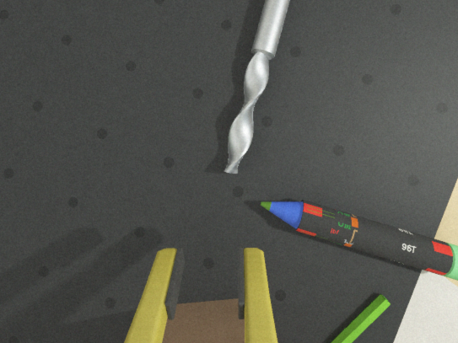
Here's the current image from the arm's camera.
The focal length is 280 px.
<question>For alignment with the marker seen at (375, 238), would you move the gripper left or right?</question>
<answer>right</answer>
<question>Measure how far the driver bit seen at (357, 327) is from the gripper's fingertips. (Unit: m)</question>
<answer>My estimate: 0.088 m.</answer>
<question>I need to line up with the drill bit seen at (261, 57). How far sideways (m)?</question>
<answer>0.021 m right, roughly.</answer>
<question>How far forward is the drill bit seen at (261, 57), measured from the fingertips along where the gripper points (m)?</question>
<answer>That'd be 0.070 m.</answer>
<question>From the wrist camera view, how far is pixel (2, 273) from the fingertips (m)?</question>
<answer>Around 0.128 m, I'd say.</answer>
<question>How much higher or lower than the tool line is the drill bit seen at (261, 57), as seen by the wrist camera (m)?</question>
<answer>0.052 m up.</answer>
